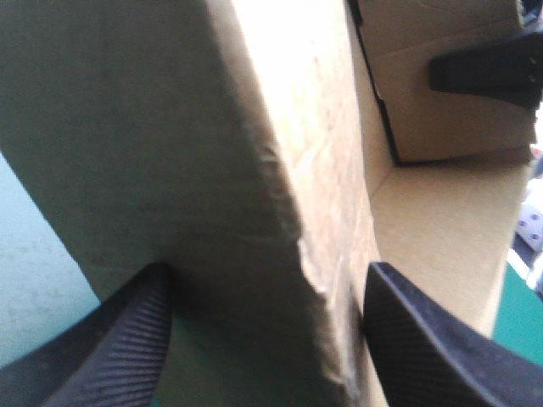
From where the picture was taken, the spot at (12, 242) is about 0.355 m away.
Looking through the camera, the spot at (508, 298) is about 0.753 m away.
The range from the camera to the spot at (148, 278) is 0.103 m.
The distance from the camera to the spot at (64, 174) is 0.114 m.
